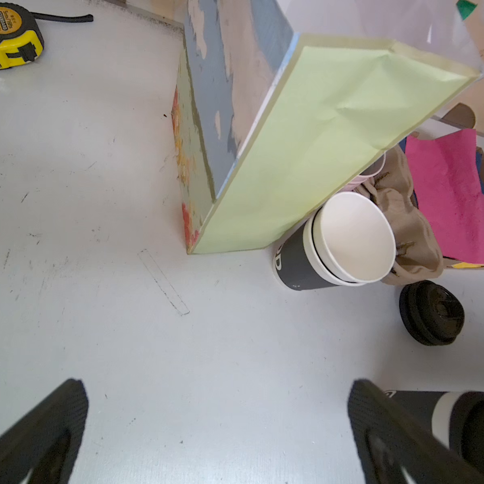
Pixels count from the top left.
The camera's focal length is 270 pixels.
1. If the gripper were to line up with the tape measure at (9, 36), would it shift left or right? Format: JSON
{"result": "left"}
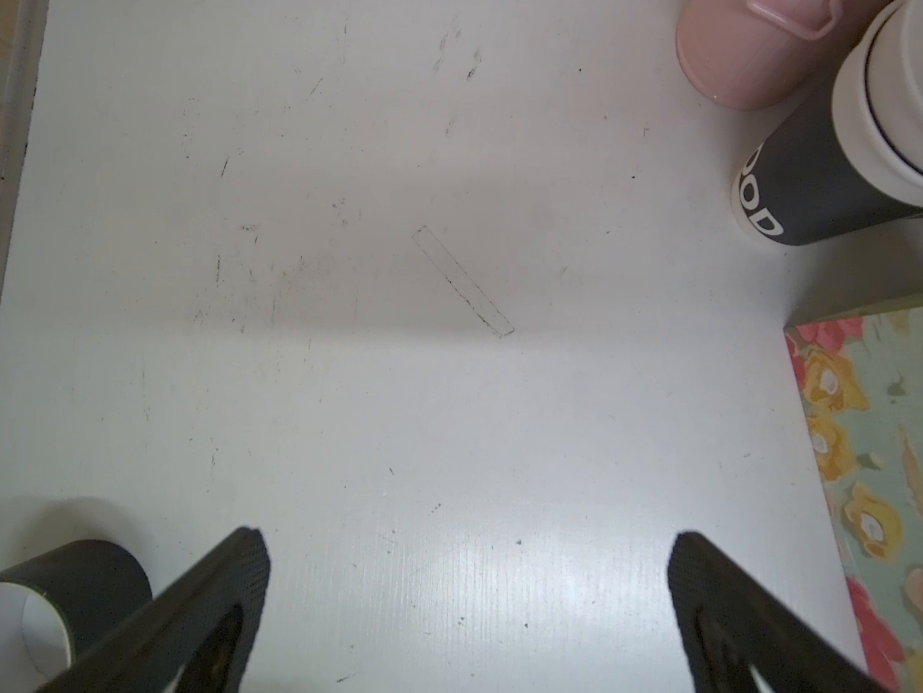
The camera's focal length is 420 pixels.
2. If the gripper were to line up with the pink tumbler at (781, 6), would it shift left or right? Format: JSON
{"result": "right"}
